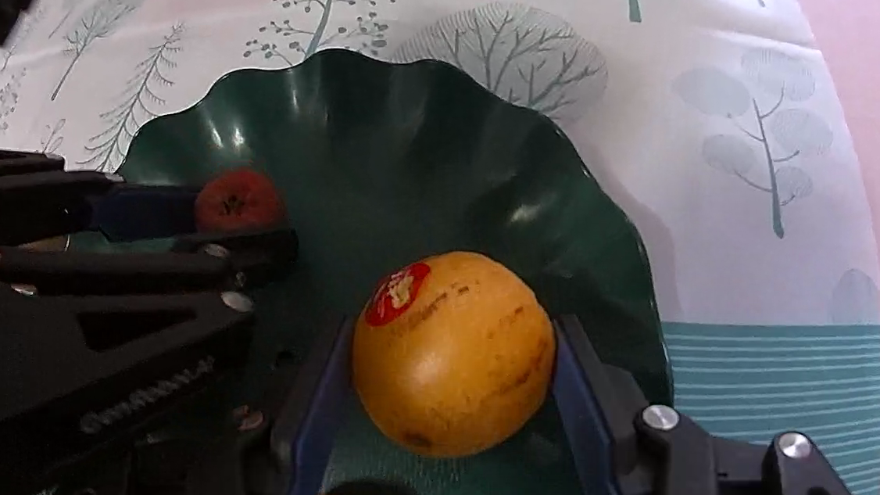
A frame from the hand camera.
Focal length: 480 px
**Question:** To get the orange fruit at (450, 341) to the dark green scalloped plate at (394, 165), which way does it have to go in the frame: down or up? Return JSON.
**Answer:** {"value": "up"}

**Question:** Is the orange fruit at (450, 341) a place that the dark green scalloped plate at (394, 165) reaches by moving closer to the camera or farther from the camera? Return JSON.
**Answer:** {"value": "closer"}

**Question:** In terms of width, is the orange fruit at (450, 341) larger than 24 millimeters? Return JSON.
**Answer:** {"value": true}

